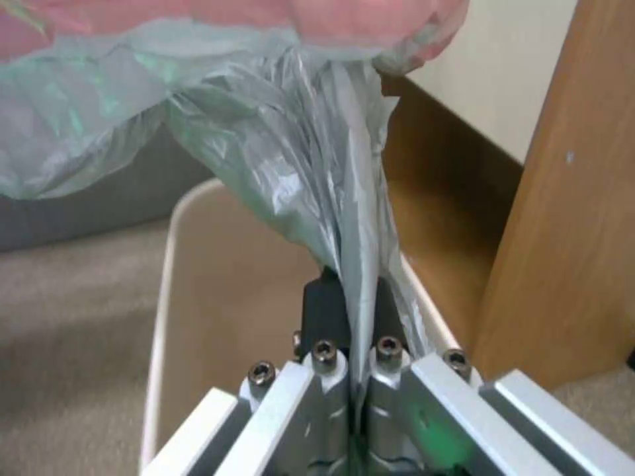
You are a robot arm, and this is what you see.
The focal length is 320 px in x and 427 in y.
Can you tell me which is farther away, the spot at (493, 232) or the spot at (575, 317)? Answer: The spot at (493, 232)
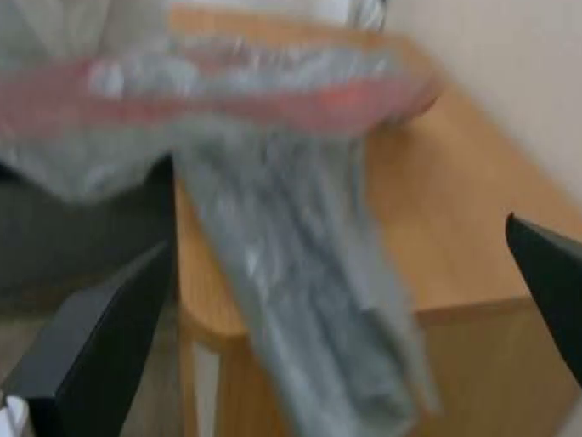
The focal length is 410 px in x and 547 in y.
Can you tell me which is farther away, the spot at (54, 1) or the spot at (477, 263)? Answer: The spot at (54, 1)
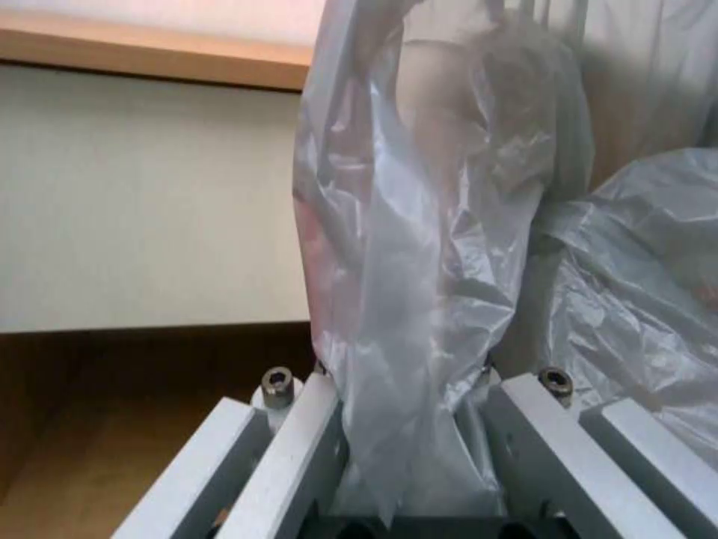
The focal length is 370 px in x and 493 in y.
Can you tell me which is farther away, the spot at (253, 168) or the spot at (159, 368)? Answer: The spot at (159, 368)
